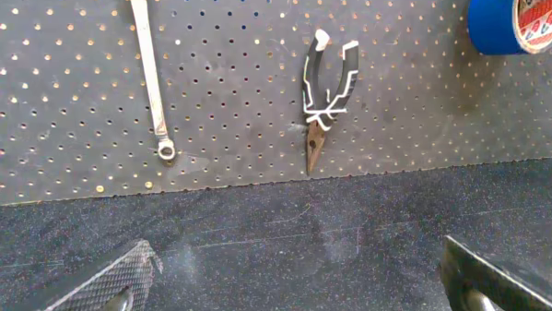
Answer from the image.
Am I, at my fingertips, closer than 10 centimeters to the silver wrench?
1) Yes
2) No
-> 2) No
on the wrist cam picture how far up or down is the tape roll from where the fingers aim
1) 6 centimeters up
2) 6 centimeters down
-> 1) 6 centimeters up
Find the depth of the hanging pliers.
1) 17 centimeters
2) 9 centimeters
3) 34 centimeters
-> 3) 34 centimeters
